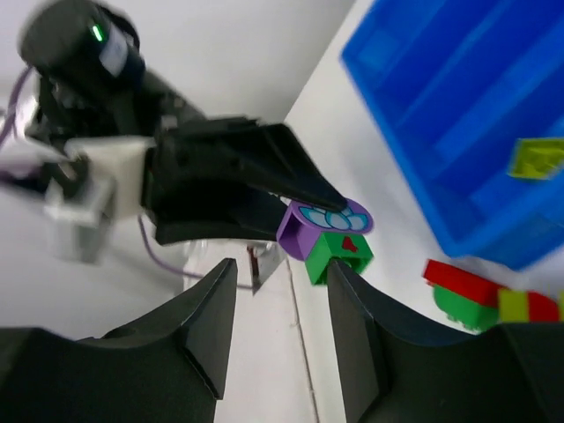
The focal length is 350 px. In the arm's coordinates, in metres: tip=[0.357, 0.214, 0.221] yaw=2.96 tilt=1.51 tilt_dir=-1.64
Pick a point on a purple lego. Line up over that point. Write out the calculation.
Purple lego: pixel (304, 222)
Where the gripper would land: (547, 337)
Gap right in the image: about -0.032 m
Gap up in the image: about 0.052 m
Image right, in the arm's axes = (cos(yaw), sin(yaw)) = (cos(2.96), sin(2.96)) = (-0.984, 0.181)
Image up, in the arm's axes = (-sin(yaw), cos(yaw)) = (-0.181, -0.984)
Move = gap right * image right + gap up * image up = -0.032 * (-0.984, 0.181) + 0.052 * (-0.181, -0.984) = (0.022, -0.057) m
Goal = tip + move = (0.357, 0.214) + (0.022, -0.057) = (0.379, 0.157) m
Distance to move = sqrt(0.022^2 + (-0.057)^2) = 0.061 m
Already lined up (within 0.02 m)? 0.061 >= 0.02, so no
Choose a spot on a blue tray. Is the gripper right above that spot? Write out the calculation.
Blue tray: pixel (459, 78)
Where the gripper would land: (547, 337)
Gap right in the image: about 0.037 m, ignoring height (the point only appears left of the landing spot because of the viewpoint)
Gap up in the image: about 0.227 m
Image right, in the arm's axes = (cos(yaw), sin(yaw)) = (cos(2.96), sin(2.96)) = (-0.984, 0.181)
Image up, in the arm's axes = (-sin(yaw), cos(yaw)) = (-0.181, -0.984)
Move = gap right * image right + gap up * image up = 0.037 * (-0.984, 0.181) + 0.227 * (-0.181, -0.984) = (-0.077, -0.217) m
Goal = tip + move = (0.357, 0.214) + (-0.077, -0.217) = (0.280, -0.003) m
Distance to move = sqrt((-0.077)^2 + (-0.217)^2) = 0.230 m
Lined up (within 0.02 m)? 0.230 >= 0.02, so no
